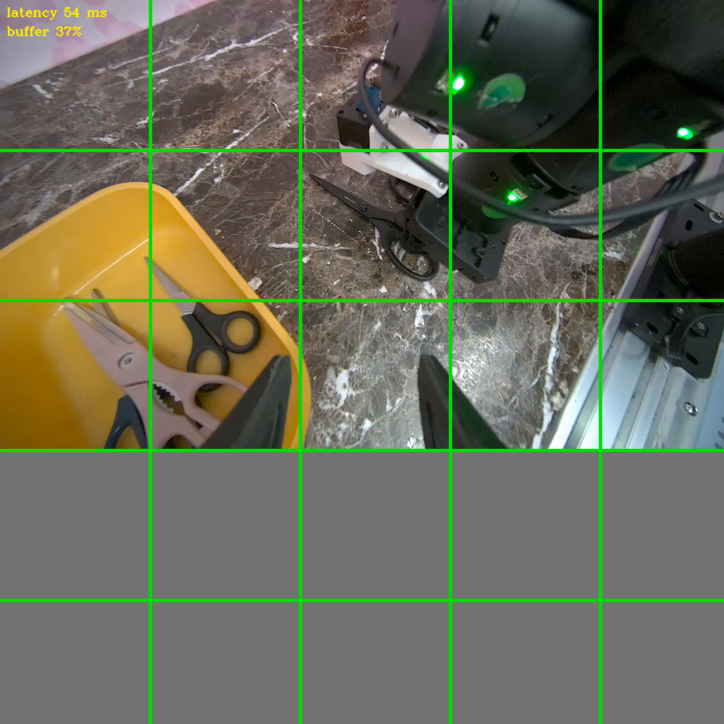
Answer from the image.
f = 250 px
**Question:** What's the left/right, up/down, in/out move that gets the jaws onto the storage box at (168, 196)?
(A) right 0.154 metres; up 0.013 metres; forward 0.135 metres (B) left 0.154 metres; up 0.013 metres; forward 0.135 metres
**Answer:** (B)

